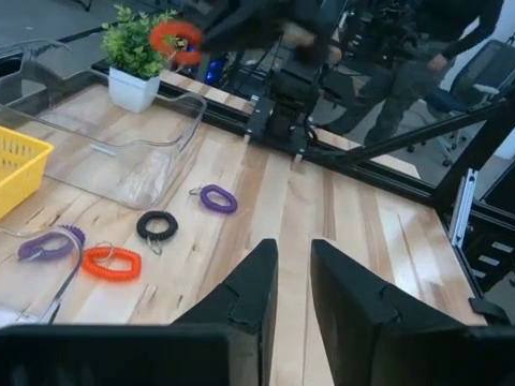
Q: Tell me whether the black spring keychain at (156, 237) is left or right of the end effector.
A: Left.
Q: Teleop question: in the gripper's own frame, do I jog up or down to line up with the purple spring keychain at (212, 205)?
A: Down.
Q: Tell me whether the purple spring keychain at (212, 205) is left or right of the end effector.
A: Left.
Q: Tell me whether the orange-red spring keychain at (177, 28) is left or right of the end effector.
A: Left.
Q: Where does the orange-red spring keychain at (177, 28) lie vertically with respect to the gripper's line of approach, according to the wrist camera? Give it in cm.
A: Up by 9.4 cm.
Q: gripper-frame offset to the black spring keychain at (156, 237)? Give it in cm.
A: Left by 14.1 cm, down by 13.3 cm and forward by 27.8 cm.
